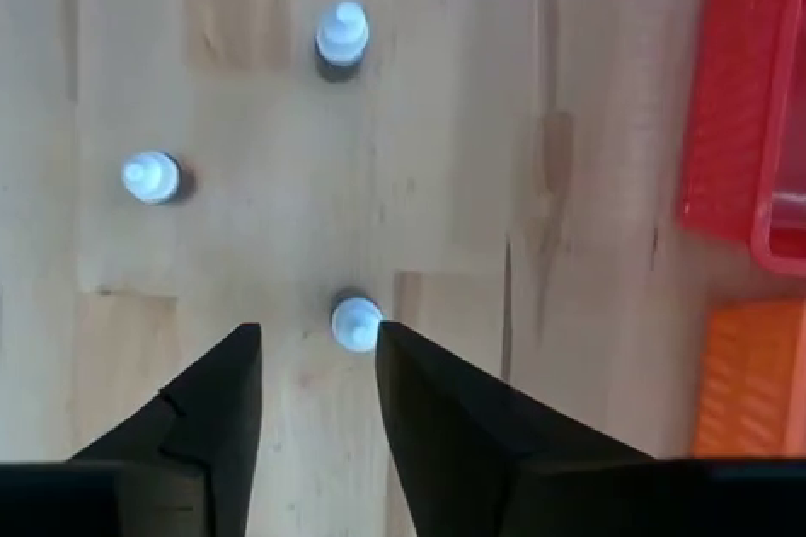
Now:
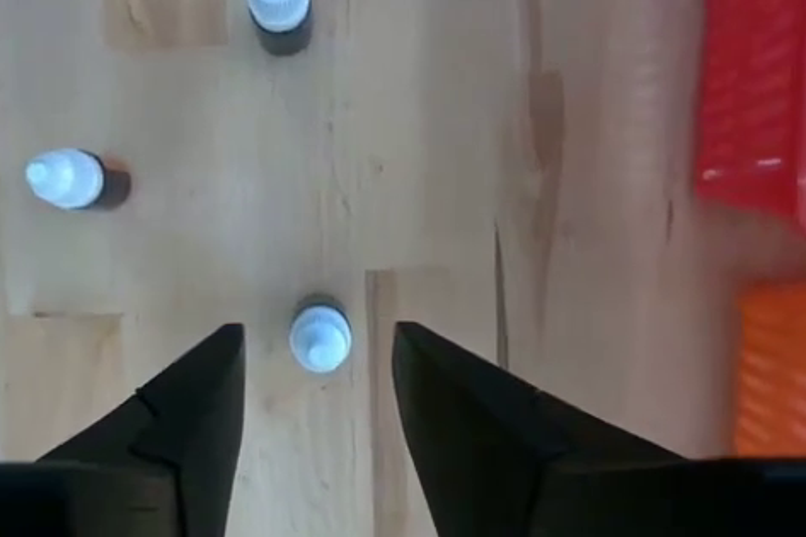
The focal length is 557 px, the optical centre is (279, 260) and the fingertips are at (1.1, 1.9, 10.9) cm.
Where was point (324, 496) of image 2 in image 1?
[346, 466]
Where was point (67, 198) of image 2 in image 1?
[151, 193]
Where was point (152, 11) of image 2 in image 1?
[226, 37]
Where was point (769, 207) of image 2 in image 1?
[735, 240]
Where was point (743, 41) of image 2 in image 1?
[723, 101]
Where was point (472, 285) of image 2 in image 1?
[485, 288]
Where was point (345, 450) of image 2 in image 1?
[366, 425]
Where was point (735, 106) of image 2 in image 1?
[713, 154]
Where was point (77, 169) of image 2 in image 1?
[162, 169]
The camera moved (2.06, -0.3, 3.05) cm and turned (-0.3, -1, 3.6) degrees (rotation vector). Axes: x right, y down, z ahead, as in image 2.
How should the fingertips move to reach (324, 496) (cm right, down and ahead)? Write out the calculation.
Match in image 1: (346, 466)
Lens distortion: small
With the camera's turn undone = (346, 466) rotated by (0.3, 1, -3.6) degrees = (368, 458)
Parallax in x = 368 - 324 = 44 px
Pixels from centre = 368 - 279 = 89 px
Depth = (focal length * move right - pixels from centre * move ahead) / parallax = (557 * 2.06 - 89 * 3.05) / 44 = (1147.42 - 271.45) / 44 = 875.97 / 44 = 19.9 cm
Right of the camera = (x - centre x) * depth / focal length = (324 - 279) * 19.9 / 557 = 1.6 cm
Down from the camera = (y - centre y) * depth / focal length = (496 - 260) * 19.9 / 557 = 8.4 cm
From the fingertips = (right, down, depth) - fingertips = (1.6, 8.4, 19.9) - (1.1, 1.9, 10.9) = (0.5, 6.5, 9.0) cm
Between the fingers? no
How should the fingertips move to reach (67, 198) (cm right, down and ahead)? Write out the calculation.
Match in image 1: (151, 193)
Lens distortion: small
With the camera's turn undone = (151, 193) rotated by (0.3, 1, -3.6) degrees = (157, 198)
Parallax in x = 157 - 67 = 90 px
Pixels from centre = 157 - 279 = -122 px
Depth = (focal length * move right - pixels from centre * move ahead) / parallax = (557 * 2.06 - (-122) * 3.05) / 90 = (1147.42 - (-372.1)) / 90 = 1519.52 / 90 = 16.9 cm
Right of the camera = (x - centre x) * depth / focal length = (67 - 279) * 16.9 / 557 = -6.4 cm
Down from the camera = (y - centre y) * depth / focal length = (198 - 260) * 16.9 / 557 = -1.9 cm
From the fingertips = (right, down, depth) - fingertips = (-6.4, -1.9, 16.9) - (1.1, 1.9, 10.9) = (-7.5, -3.8, 6.0) cm
Between the fingers? no
